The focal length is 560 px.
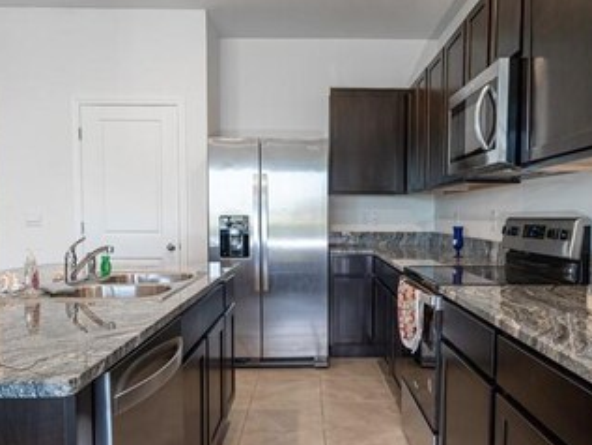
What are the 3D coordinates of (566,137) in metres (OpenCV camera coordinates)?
(0.87, -0.27, 1.76)

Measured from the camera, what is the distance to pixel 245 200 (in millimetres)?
4116

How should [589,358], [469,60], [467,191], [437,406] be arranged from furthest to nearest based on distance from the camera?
[467,191] → [469,60] → [437,406] → [589,358]

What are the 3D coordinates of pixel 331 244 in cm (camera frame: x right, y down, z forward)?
(31, 19, 469)

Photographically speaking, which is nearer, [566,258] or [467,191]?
[566,258]

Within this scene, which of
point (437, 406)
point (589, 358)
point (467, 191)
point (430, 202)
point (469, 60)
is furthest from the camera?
point (430, 202)

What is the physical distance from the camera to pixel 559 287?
2.15 meters

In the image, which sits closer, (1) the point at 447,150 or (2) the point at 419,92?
(1) the point at 447,150

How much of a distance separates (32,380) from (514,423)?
116 cm

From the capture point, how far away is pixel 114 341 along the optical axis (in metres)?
1.24

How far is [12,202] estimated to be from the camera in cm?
427

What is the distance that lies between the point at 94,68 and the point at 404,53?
2510 mm

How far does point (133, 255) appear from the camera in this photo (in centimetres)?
428

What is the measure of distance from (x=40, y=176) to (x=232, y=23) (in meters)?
1.87

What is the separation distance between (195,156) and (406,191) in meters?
1.69

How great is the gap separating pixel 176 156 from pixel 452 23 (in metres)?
2.26

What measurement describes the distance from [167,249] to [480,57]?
267 centimetres

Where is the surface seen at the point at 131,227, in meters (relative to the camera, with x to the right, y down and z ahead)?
(-1.24, 0.04, 4.29)

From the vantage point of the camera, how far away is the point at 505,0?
91.2 inches

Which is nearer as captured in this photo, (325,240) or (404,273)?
(404,273)

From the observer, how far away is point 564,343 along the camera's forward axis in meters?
1.23

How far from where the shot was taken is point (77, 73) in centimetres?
424

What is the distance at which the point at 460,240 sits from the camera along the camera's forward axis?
12.2ft
